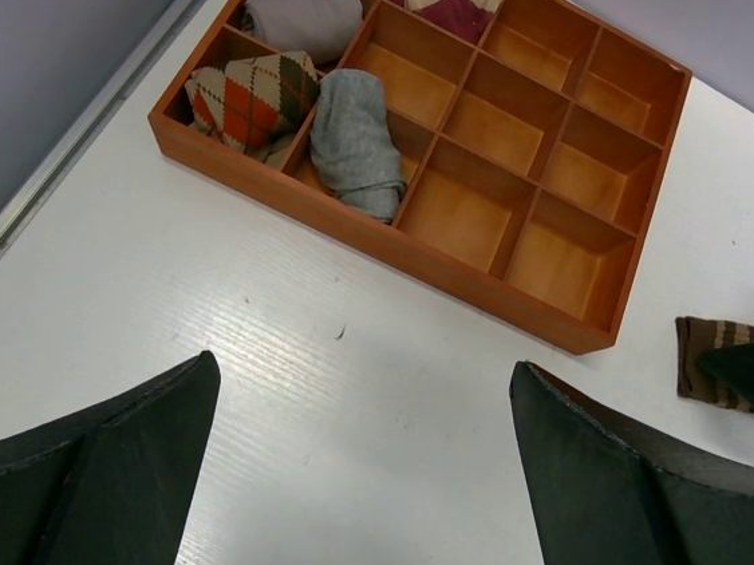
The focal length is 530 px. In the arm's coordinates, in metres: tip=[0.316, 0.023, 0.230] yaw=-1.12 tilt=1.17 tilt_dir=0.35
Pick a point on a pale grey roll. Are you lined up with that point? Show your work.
Pale grey roll: pixel (355, 157)
Where the gripper would land if lowered straight down: (303, 421)
Error right in the image ≈ 0.022 m
Error up in the image ≈ 0.172 m
Image right, in the arm's axes = (cos(yaw), sin(yaw)) = (cos(-1.12), sin(-1.12)) = (0.436, -0.900)
Image up, in the arm's axes = (-sin(yaw), cos(yaw)) = (0.900, 0.436)
Move = error right · image right + error up · image up = 0.022 · (0.436, -0.900) + 0.172 · (0.900, 0.436) = (0.164, 0.055) m
New position = tip + move = (0.316, 0.023) + (0.164, 0.055) = (0.480, 0.078) m
Distance to move = √(0.164² + 0.055²) = 0.173 m
Lined up (within 0.02 m)? 0.173 ≥ 0.02, so no
